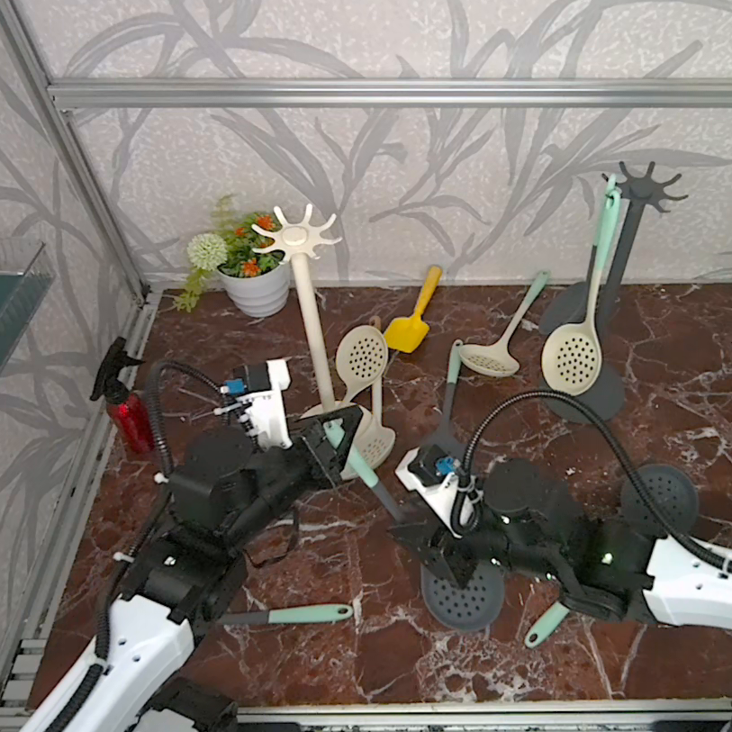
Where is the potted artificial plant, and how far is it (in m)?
(252, 282), 1.091 m
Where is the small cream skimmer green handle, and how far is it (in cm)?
(496, 358), 111.4 cm
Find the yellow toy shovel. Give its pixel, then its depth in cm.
(403, 334), 114.9 cm
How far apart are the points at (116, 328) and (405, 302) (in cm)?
53.4
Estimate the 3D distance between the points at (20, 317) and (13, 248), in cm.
22.0
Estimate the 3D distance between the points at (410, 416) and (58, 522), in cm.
54.8
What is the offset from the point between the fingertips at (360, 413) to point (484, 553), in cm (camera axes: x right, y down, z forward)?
13.0, 12.5, -9.7
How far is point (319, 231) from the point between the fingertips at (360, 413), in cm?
20.6
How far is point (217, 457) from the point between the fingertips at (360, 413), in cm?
21.0
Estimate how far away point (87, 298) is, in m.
1.113
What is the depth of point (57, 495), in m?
1.013
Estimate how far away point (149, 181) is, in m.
1.093
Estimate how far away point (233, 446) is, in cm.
57.0
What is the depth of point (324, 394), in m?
0.922
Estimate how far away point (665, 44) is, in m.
0.932
